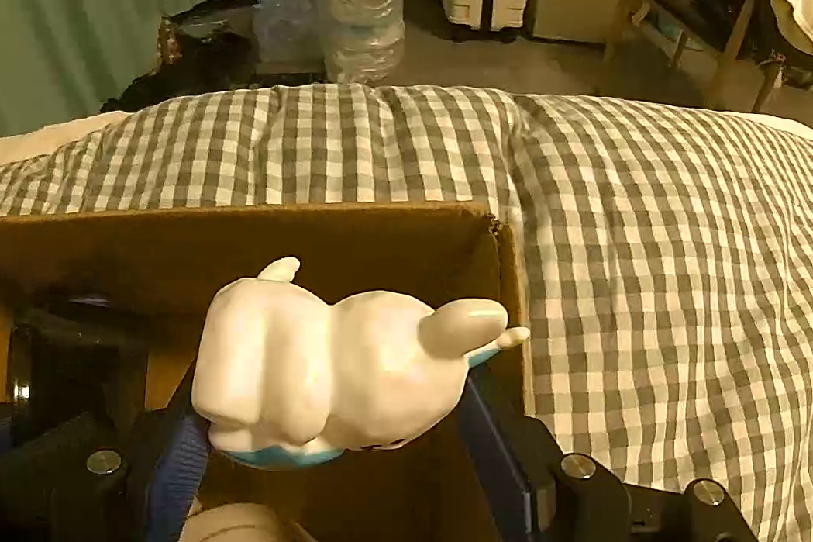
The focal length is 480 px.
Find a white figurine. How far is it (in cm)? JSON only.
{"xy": [301, 381], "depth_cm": 9.0}
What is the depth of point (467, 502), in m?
0.138
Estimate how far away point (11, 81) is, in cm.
93.3
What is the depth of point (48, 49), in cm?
106.3
